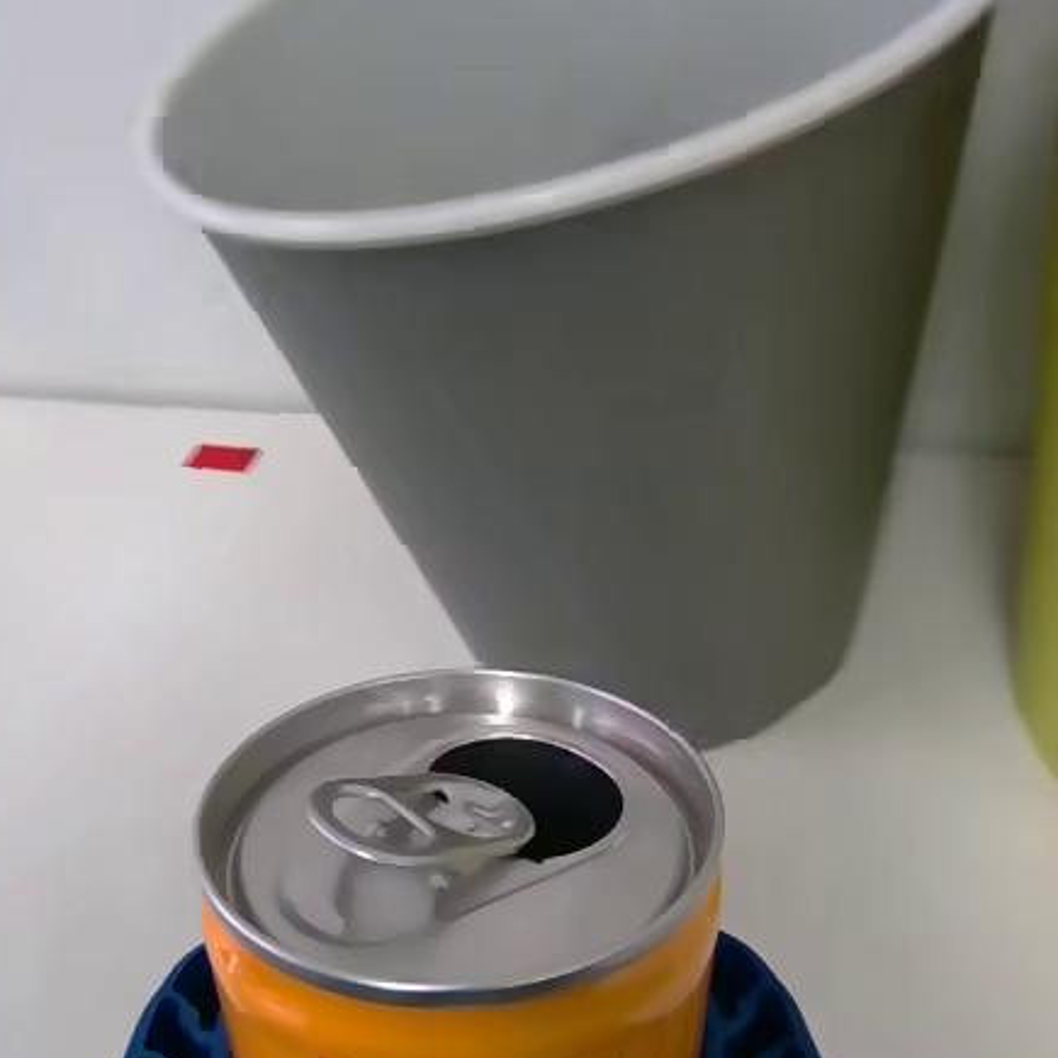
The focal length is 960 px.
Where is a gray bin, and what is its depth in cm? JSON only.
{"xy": [621, 307], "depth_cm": 17.9}
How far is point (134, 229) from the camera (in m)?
0.471
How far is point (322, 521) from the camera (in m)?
0.471
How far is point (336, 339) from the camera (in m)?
0.202
